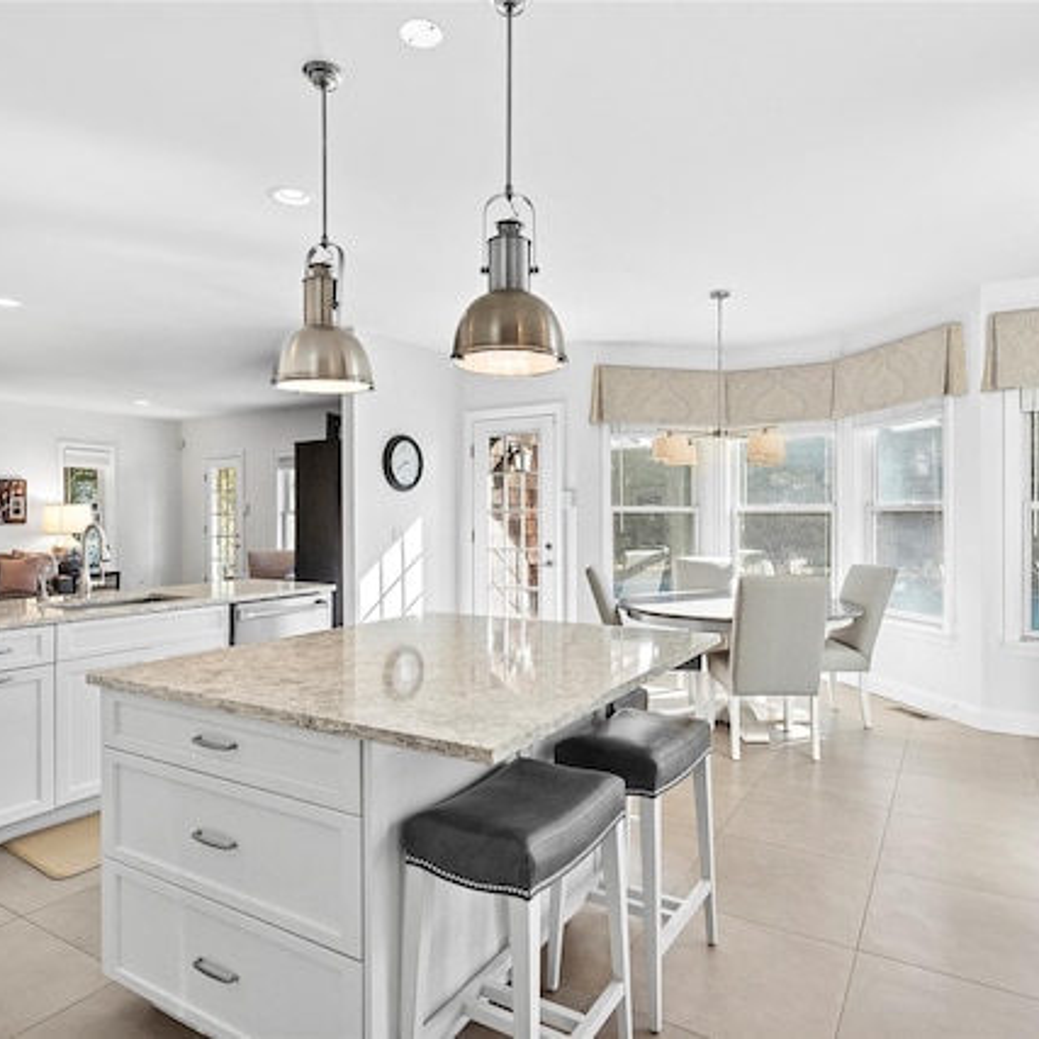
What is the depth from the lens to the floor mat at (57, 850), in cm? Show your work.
Opposite edges: (5, 849), (99, 818)
Physical size across the line of sight: about 36.9 cm
Size in the image = sqrt((99 - 5)^2 + (849 - 818)^2) = 99 px
Focal length: about 760 px
Depth = focal length * physical size / size in the image = 760 * 36.9 / 99 = 283.3 cm
